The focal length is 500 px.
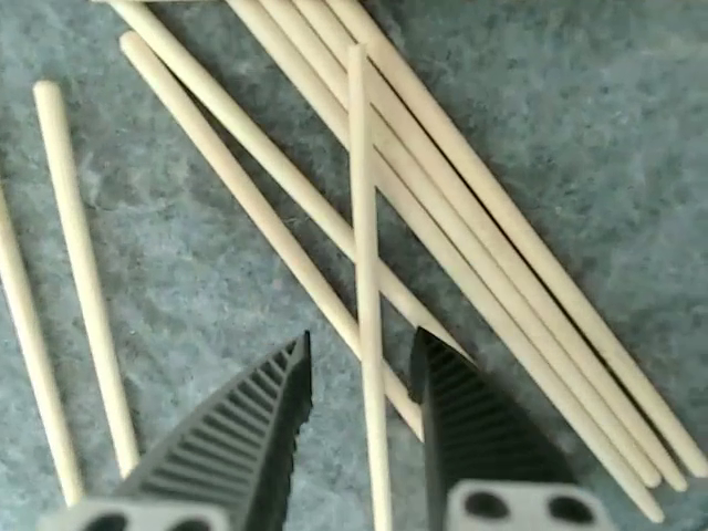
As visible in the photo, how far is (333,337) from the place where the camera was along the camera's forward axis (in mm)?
141

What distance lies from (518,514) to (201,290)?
9.8cm

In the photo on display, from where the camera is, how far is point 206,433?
0.092 meters

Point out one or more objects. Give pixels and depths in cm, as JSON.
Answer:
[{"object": "single chopstick", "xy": [363, 221], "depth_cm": 12.8}]

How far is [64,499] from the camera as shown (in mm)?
162

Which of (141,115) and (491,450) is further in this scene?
(141,115)

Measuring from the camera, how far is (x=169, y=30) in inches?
4.72

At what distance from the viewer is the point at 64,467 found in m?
0.157

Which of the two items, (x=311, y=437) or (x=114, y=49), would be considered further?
(x=311, y=437)

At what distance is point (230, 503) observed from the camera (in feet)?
0.254

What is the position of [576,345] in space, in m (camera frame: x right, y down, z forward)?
(0.060, 0.021, 0.135)

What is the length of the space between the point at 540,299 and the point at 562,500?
0.066m

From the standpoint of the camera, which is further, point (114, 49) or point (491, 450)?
point (114, 49)

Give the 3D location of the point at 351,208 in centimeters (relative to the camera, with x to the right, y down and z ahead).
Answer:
(0.0, -1.5, 13.0)

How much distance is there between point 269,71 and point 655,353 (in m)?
0.127

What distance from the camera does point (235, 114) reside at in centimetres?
12.2

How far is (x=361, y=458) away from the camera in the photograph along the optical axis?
0.152m

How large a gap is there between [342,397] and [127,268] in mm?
70
